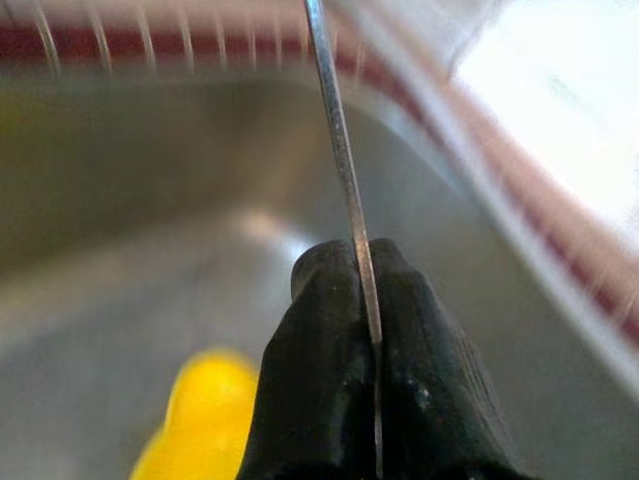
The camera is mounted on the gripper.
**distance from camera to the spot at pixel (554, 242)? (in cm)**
25.3

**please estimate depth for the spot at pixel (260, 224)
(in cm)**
30.4

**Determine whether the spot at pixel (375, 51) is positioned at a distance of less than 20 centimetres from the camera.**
no

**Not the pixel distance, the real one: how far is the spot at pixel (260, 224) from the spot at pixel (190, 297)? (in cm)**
7.3

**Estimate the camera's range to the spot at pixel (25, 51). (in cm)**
13.8

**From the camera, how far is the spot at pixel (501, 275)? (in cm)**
23.7

